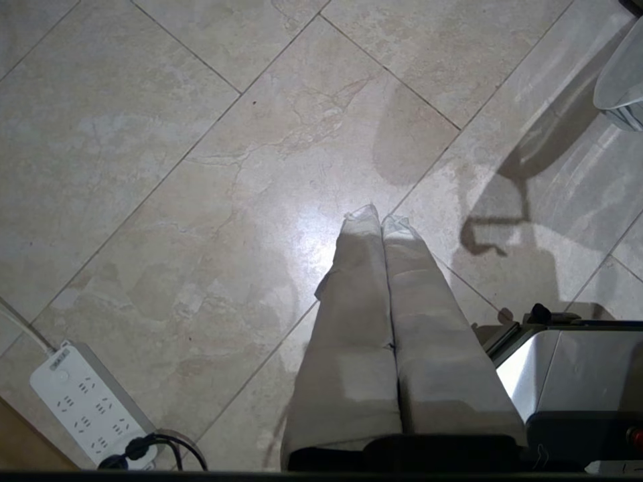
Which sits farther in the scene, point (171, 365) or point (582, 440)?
point (171, 365)

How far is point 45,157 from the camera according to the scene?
77.0 centimetres

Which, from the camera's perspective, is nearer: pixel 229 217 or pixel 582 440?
pixel 582 440

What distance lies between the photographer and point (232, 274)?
0.744 m

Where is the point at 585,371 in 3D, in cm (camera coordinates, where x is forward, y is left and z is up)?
(46.9, -29.7, -14.6)

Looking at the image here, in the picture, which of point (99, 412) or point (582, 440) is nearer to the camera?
point (582, 440)

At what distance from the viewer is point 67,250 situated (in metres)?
0.755

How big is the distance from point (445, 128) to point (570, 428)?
1.667ft

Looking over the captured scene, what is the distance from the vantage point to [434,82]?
76.9 centimetres

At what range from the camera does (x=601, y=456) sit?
18.31 inches

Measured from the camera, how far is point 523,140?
755 mm

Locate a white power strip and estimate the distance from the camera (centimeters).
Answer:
[88,405], 71.4 centimeters

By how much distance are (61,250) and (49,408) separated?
0.259m

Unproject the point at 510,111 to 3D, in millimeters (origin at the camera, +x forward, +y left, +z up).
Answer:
(761, -339, 232)

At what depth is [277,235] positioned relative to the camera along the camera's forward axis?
0.748m

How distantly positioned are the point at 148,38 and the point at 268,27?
0.707ft

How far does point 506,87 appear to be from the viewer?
765 mm

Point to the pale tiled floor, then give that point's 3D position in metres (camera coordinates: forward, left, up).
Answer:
(193, 167), at (0.763, 0.221, 0.127)

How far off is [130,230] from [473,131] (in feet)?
2.034
